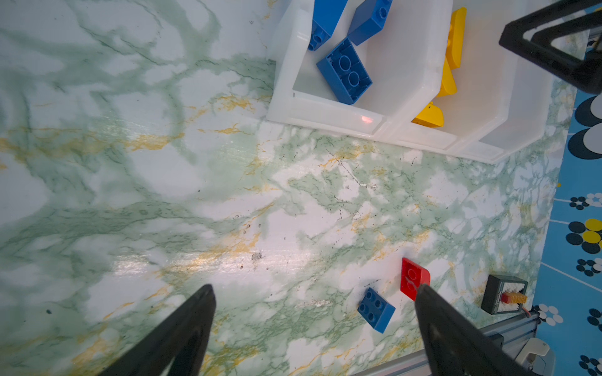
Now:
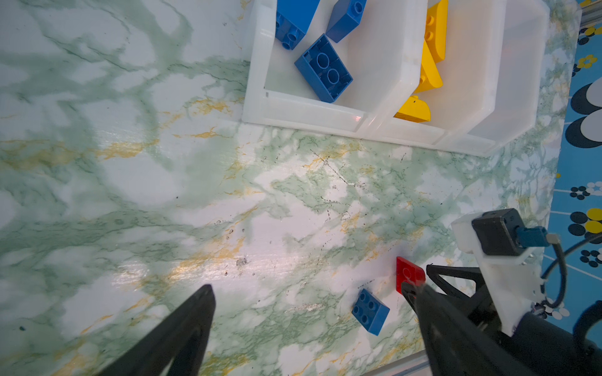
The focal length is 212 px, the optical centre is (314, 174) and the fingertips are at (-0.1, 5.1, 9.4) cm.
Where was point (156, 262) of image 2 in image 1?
[176, 253]
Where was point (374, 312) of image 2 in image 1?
[380, 311]
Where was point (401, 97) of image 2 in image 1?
[421, 103]
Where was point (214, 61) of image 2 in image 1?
[240, 58]
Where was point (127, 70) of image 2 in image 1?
[157, 64]
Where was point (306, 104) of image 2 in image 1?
[330, 105]
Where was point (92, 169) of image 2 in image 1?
[120, 160]
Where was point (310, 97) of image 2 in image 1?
[332, 99]
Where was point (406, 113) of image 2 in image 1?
[422, 118]
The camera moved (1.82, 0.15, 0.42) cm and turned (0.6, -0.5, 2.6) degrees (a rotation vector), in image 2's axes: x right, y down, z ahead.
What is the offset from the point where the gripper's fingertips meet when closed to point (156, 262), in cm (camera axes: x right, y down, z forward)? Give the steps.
In image 1: (176, 253)
Lens distortion: small
With the camera's turn undone = (176, 253) rotated by (-0.6, 0.5, -2.6) degrees = (182, 261)
Parallax in x = 182 − 156 = 26 px
Pixels from centre = 182 − 314 = -132 px
Depth = (focal length × move right − pixels from centre × move ahead) / parallax = (212 × 1.82 − (-132) × 0.42) / 26 = (385.84 − (-55.44)) / 26 = 441.28 / 26 = 17.0 cm
Right of the camera ≈ -12.8 cm
Down from the camera ≈ 6.7 cm
From the fingertips = (right, down, depth) − fingertips = (-12.8, 6.7, 17.0) − (-0.1, 5.1, 9.4) = (-12.7, 1.6, 7.6) cm
Between the fingers? no
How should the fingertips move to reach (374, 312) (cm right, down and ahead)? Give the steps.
In image 1: (380, 311)
Lens distortion: small
With the camera's turn undone = (380, 311) rotated by (-0.6, 0.5, -2.6) degrees = (389, 311)
Parallax in x = 389 − 374 = 15 px
Pixels from centre = 389 − 314 = 75 px
Depth = (focal length × move right − pixels from centre × move ahead) / parallax = (212 × 1.82 − 75 × 0.42) / 15 = (385.84 − 31.5) / 15 = 354.34 / 15 = 23.6 cm
Right of the camera ≈ 6.7 cm
Down from the camera ≈ 14.5 cm
From the fingertips = (right, down, depth) − fingertips = (6.7, 14.5, 23.6) − (-0.1, 5.1, 9.4) = (6.8, 9.4, 14.2) cm
Between the fingers? no
